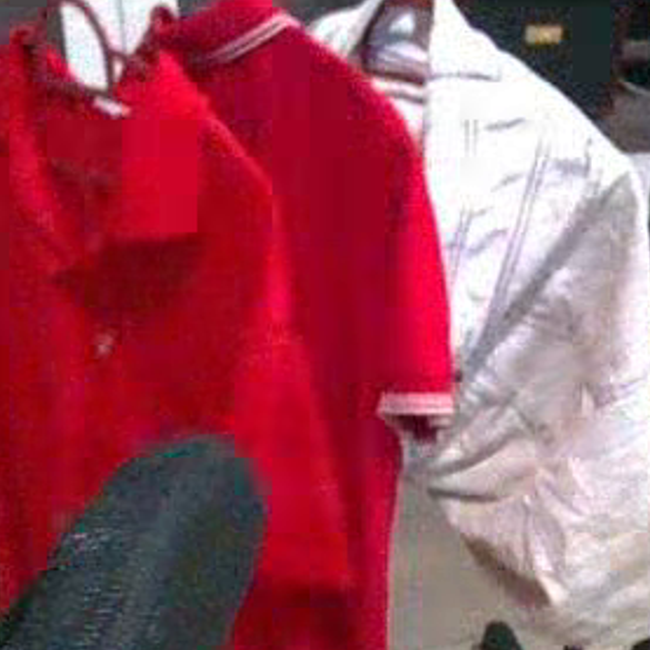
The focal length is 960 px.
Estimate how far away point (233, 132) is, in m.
0.56
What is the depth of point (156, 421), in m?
0.61
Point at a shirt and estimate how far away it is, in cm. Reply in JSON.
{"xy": [132, 325], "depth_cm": 59.6}
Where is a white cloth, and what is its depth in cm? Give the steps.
Location: (543, 472)
Endpoints: (454, 4), (593, 644)
Size in the image = sqrt((593 - 454)^2 + (644 - 4)^2) = 655 px
True size ≈ 47.2 cm
Distance = focal length * true size / size in the image = 960 * 47.2 / 655 = 69.2 cm
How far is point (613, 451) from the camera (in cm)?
67.6
